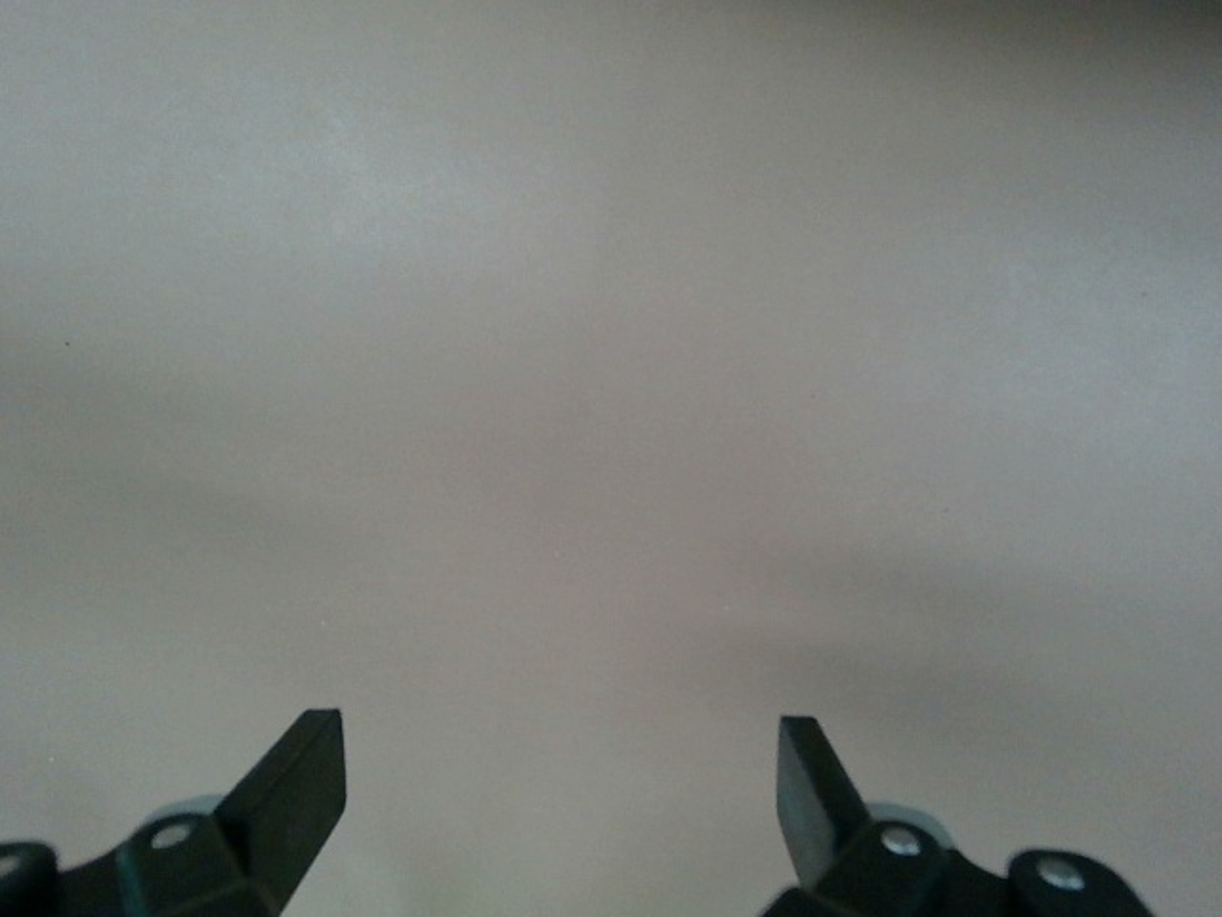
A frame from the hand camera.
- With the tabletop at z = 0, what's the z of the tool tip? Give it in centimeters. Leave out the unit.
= 38.7
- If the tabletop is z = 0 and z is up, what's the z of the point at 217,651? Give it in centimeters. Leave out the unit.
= 0.0
